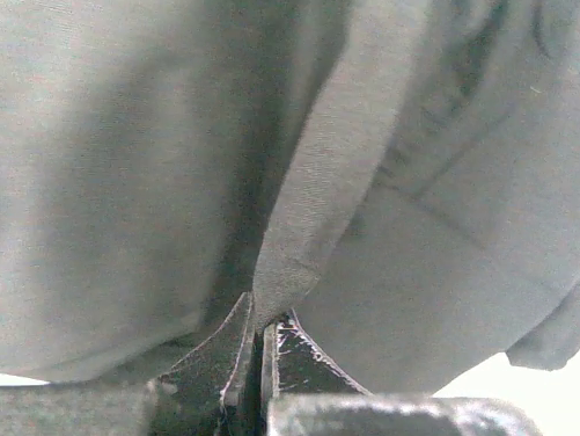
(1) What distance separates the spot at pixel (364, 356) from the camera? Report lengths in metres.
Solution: The spot at pixel (364, 356) sits about 0.200 metres away.
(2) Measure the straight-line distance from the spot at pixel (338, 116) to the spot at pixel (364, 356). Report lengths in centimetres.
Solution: About 10.9 centimetres.
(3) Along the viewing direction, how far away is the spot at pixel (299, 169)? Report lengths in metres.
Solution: Roughly 0.144 metres from the viewpoint.
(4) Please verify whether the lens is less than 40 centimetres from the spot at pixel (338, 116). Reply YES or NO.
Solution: YES
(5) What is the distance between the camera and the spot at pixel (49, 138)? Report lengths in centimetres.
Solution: It's 14.5 centimetres away.
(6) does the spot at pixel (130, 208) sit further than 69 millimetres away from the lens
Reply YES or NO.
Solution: YES
